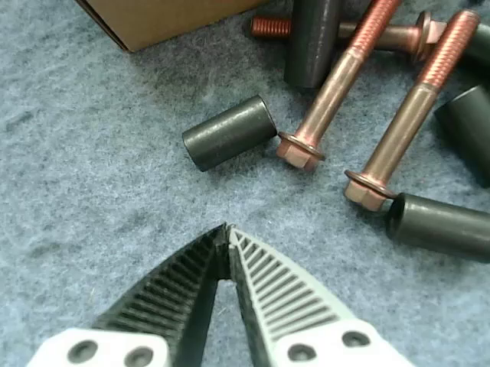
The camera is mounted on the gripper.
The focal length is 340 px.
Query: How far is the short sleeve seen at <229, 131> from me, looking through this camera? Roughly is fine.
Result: 13 cm
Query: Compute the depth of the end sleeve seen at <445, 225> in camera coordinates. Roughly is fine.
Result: 12 cm
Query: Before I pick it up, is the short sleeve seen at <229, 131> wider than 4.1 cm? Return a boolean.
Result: False
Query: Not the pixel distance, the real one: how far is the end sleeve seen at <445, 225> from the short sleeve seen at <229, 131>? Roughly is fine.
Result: 8 cm
